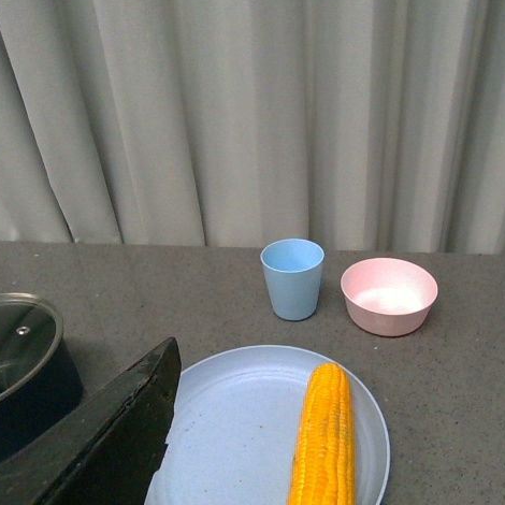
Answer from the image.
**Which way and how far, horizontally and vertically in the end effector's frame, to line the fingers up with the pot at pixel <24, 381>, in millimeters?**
Move the gripper 251 mm to the left and 204 mm down.

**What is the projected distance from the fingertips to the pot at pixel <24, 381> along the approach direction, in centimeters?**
18 cm.

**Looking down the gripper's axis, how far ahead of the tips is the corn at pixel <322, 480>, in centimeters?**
I'd say 11 cm.

